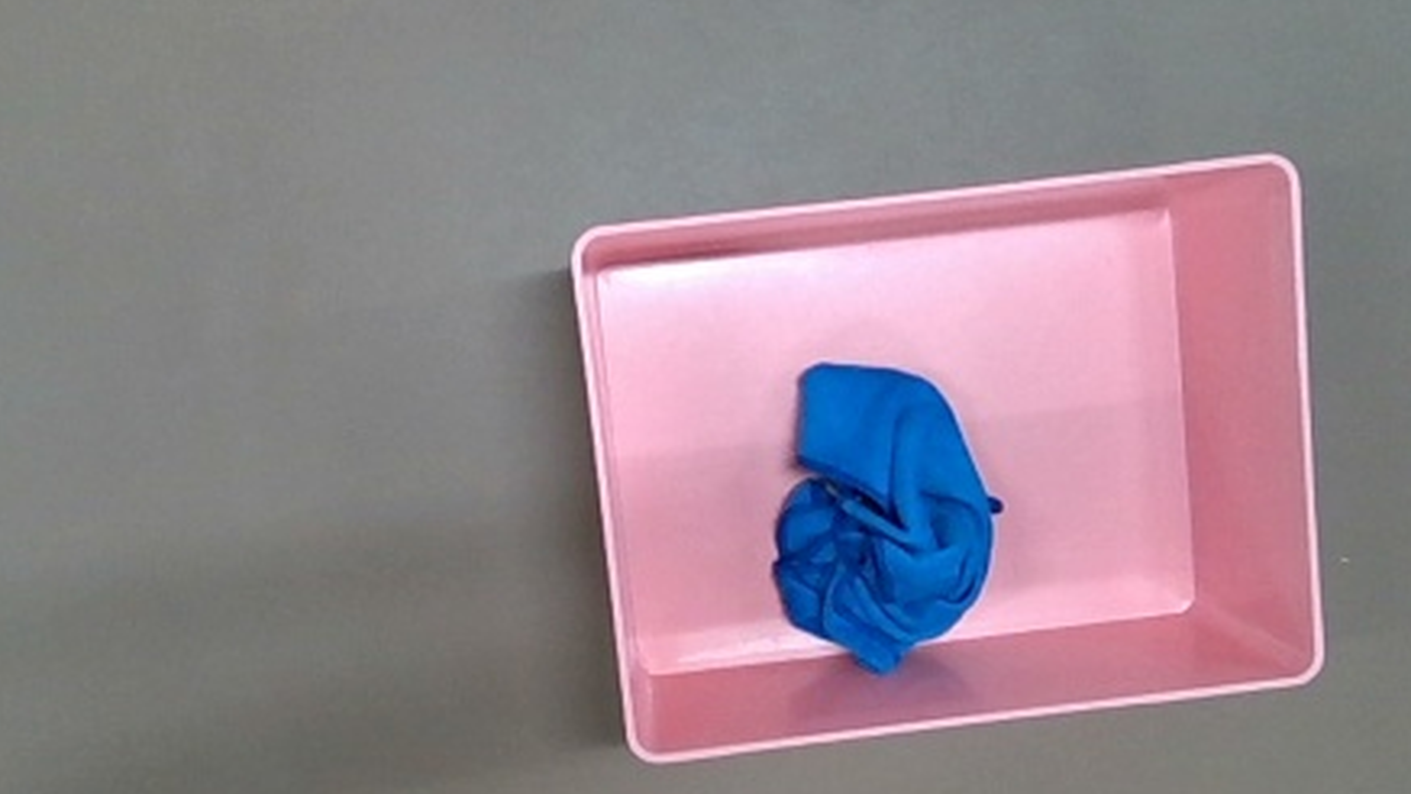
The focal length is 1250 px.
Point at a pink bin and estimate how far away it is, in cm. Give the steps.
Location: (1105, 324)
Endpoints: (602, 497), (1308, 419)
Apparent span = sqrt((1308 - 602)^2 + (497 - 419)^2) = 710 px
Real span ≈ 33.6 cm
Distance = focal length * real span / apparent span = 1250 * 33.6 / 710 = 59.2 cm
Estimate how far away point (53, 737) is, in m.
0.656
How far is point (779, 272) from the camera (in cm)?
63.7
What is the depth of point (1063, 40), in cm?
62.7
